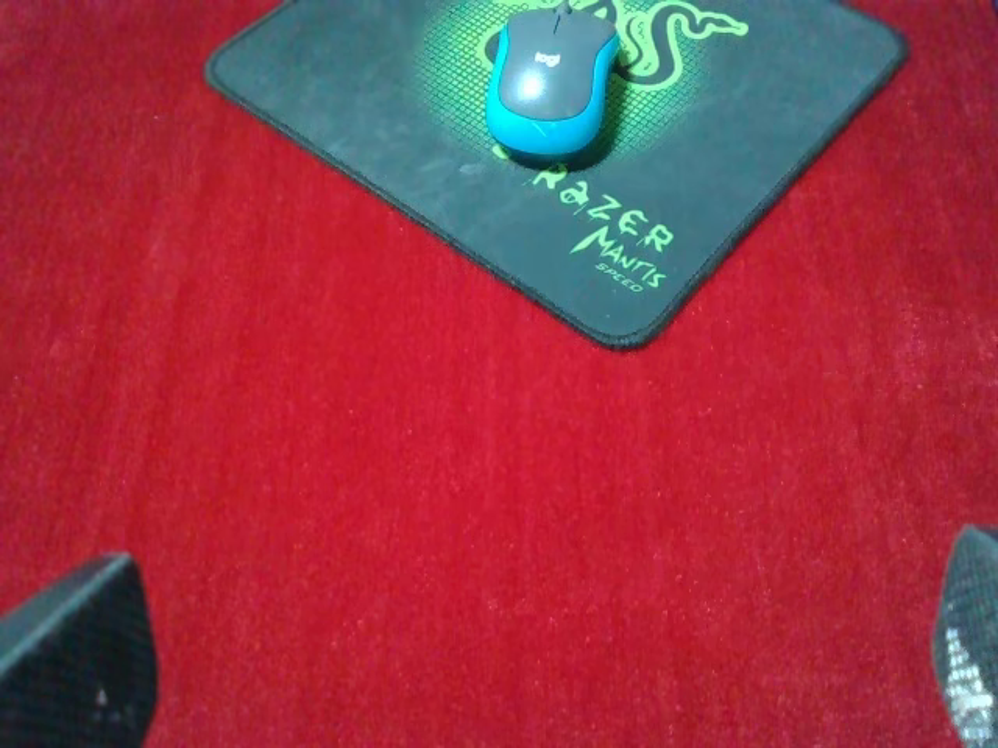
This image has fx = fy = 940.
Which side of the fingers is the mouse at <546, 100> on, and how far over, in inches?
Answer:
0.6 inches to the right
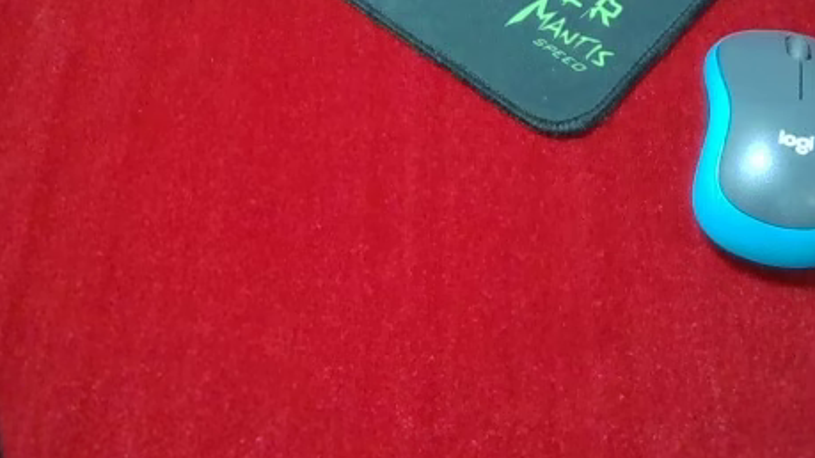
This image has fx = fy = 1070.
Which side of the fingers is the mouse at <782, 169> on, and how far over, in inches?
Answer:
4.7 inches to the right
